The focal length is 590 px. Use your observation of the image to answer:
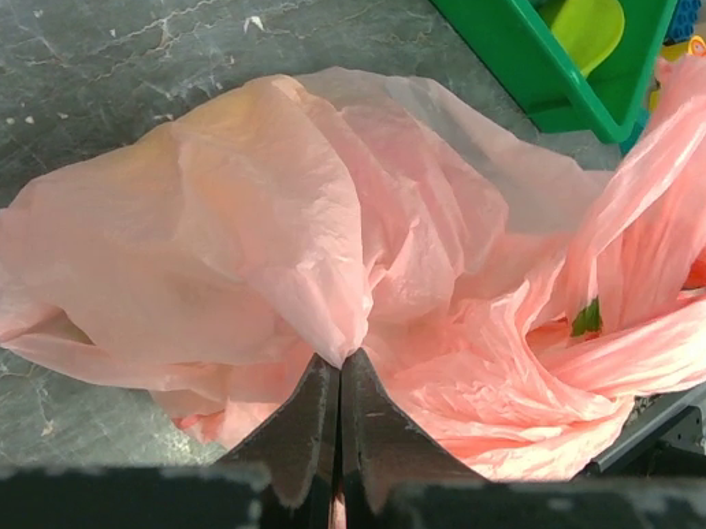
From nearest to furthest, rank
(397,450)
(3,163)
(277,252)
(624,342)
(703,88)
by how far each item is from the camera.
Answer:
(397,450), (277,252), (624,342), (703,88), (3,163)

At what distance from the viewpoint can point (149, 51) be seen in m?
0.28

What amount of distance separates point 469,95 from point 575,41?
0.08m

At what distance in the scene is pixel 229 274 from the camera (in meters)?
0.17

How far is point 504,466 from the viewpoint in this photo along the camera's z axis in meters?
0.17

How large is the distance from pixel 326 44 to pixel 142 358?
0.21 m

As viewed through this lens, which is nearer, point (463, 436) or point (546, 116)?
point (463, 436)

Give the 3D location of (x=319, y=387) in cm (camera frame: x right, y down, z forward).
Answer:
(-0.6, 2.3, 11.1)

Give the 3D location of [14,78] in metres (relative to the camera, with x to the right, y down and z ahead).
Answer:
(-0.140, -0.077, 0.244)

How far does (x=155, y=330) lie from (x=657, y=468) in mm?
497

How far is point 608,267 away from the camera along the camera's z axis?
19.8cm

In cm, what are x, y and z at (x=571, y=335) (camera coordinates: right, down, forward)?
(7.1, 2.3, 19.2)

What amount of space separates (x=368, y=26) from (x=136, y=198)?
212 mm

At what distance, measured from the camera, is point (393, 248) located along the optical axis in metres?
0.17

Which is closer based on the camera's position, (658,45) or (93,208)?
(93,208)

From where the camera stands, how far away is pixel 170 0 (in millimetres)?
284

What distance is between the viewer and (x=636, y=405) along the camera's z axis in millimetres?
559

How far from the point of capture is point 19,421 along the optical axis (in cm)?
24.5

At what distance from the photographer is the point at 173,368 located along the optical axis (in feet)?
0.64

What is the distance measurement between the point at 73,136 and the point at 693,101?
0.24 metres

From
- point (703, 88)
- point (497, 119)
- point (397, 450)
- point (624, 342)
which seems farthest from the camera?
point (497, 119)

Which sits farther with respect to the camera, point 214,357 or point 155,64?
point 155,64
